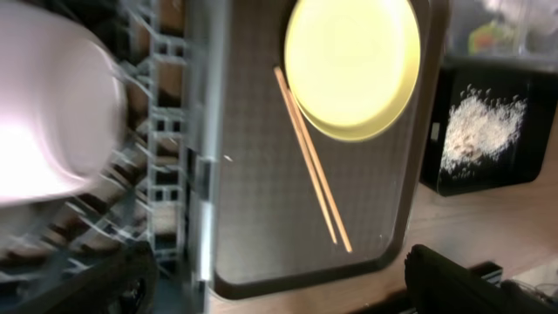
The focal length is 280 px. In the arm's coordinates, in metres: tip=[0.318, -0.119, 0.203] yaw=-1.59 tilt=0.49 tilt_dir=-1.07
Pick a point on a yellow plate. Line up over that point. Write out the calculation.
Yellow plate: at (353, 64)
Spot straight below the gripper: (208, 170)
Error right in the picture ≈ 0.189 m
Error up in the picture ≈ 0.089 m
Picture right, in the arm's axes = (cos(yaw), sin(yaw)) = (cos(-1.59), sin(-1.59)) = (-0.019, -1.000)
Picture up, in the arm's axes = (-sin(yaw), cos(yaw)) = (1.000, -0.019)
Move = error right × picture right + error up × picture up = 0.189 × (-0.019, -1.000) + 0.089 × (1.000, -0.019) = (0.085, -0.191) m
Goal = tip + move = (0.318, -0.119) + (0.085, -0.191) = (0.403, -0.310) m
Distance to move = √(0.085² + (-0.191)²) = 0.209 m
Already lined up (within 0.02 m)? 0.209 ≥ 0.02, so no
